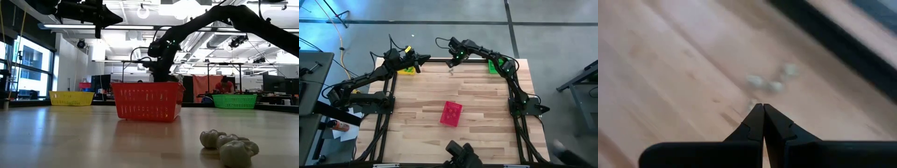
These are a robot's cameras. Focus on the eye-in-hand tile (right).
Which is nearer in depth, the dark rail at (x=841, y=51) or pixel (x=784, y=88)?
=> the dark rail at (x=841, y=51)
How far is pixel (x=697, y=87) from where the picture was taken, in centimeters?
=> approx. 19.9 cm
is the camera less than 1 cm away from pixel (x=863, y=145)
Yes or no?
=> no
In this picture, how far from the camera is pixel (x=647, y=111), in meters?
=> approx. 0.227 m
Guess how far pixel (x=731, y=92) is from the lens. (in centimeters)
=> approx. 18.6 cm
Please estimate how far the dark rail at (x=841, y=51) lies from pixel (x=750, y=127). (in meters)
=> approx. 0.124 m
